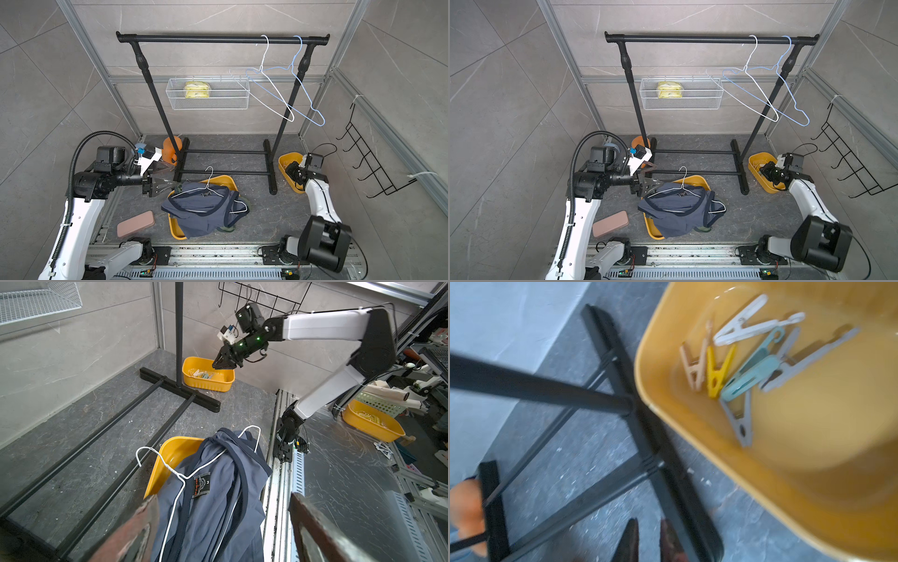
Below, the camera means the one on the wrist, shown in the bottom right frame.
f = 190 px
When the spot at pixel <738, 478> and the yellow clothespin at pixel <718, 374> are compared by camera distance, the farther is the yellow clothespin at pixel <718, 374>.
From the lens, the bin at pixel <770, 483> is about 17.2 centimetres away.
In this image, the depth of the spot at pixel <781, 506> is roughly 14.7 centimetres.
